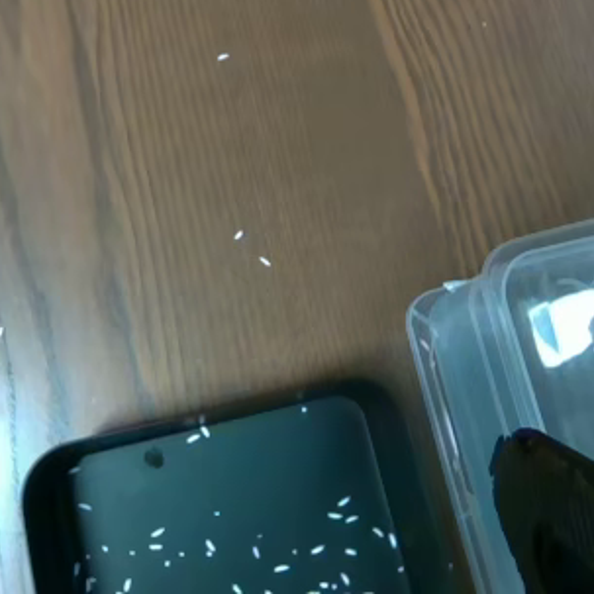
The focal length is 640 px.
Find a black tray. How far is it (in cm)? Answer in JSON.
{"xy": [232, 483], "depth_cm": 33.1}
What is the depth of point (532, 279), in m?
0.277
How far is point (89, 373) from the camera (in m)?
0.339
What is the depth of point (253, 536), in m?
0.326
